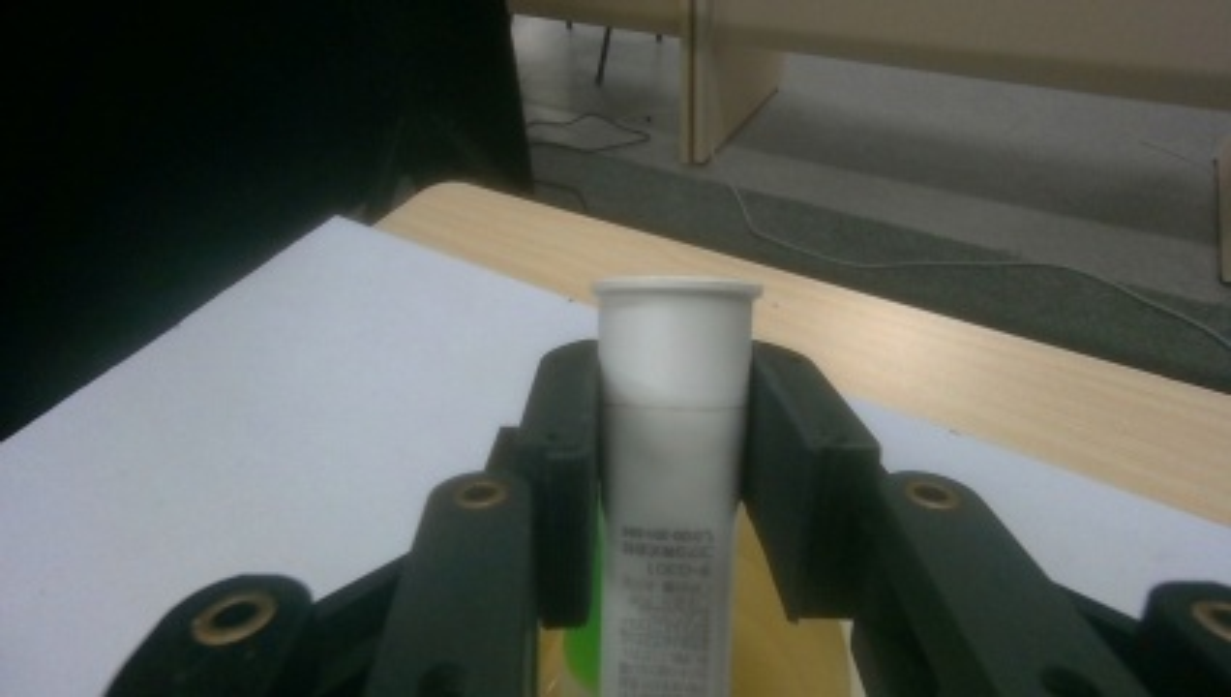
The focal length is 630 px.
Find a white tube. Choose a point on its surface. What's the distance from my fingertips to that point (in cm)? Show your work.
Where the fingertips would meet: at (664, 397), depth: about 11.2 cm
White tube: at (669, 448), depth: about 7.7 cm
Forward = object depth - fingertip depth = 7.7 - 11.2 = -3.5 cm
Right of the fingertips: about -0.2 cm
Down from the fingertips: about 0.4 cm
Distance = sqrt(forward^2 + right^2 + down^2) = sqrt((-3.5)^2 + (-0.2)^2 + 0.4^2) = 3.5 cm
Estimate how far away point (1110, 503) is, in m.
0.242
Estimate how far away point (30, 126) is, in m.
0.659
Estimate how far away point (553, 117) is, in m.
1.992
